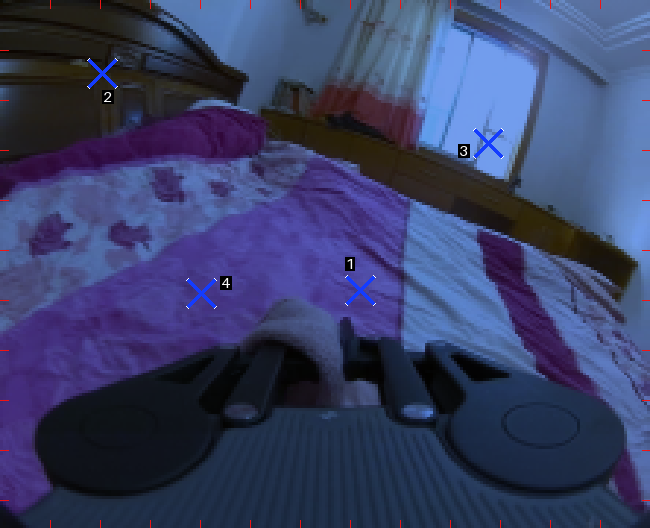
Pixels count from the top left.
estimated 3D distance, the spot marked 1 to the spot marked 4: 28 centimetres
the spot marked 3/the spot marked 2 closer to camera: the spot marked 2
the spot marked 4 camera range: 39 centimetres
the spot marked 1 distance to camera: 54 centimetres
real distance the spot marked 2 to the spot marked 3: 302 centimetres
